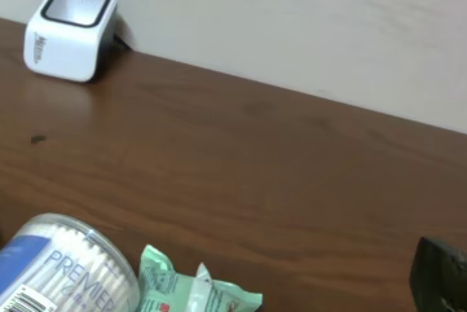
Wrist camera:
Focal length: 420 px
How far does the mint wipes pack near 198,307 sit from the gripper fingertips? Tell me briefly.
Around 6.4 inches to the mint wipes pack near 198,307.
What's the left-right separation from the fingertips to the white cube scanner? Tell me briefly.
It's 5.7 inches to the left.
How far in the gripper's pointing direction does the white cube scanner lie beyond the fingertips? Tell me briefly.
Roughly 16.7 inches ahead of the tips.
